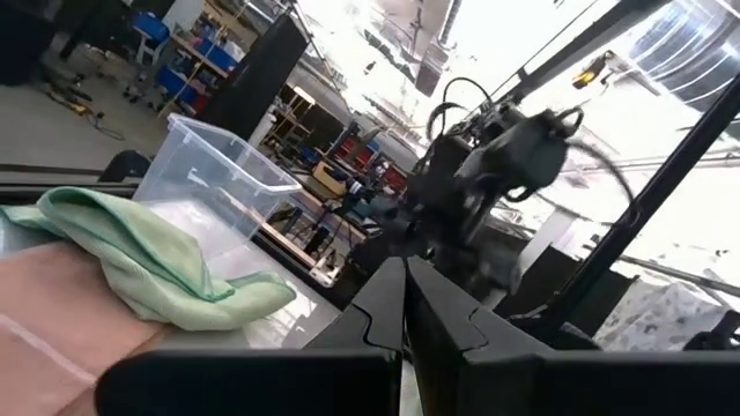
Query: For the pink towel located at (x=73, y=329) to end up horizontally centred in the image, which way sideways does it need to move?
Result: right
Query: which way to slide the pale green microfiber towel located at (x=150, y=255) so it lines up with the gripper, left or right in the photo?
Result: right
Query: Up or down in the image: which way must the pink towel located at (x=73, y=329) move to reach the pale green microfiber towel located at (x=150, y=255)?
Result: up
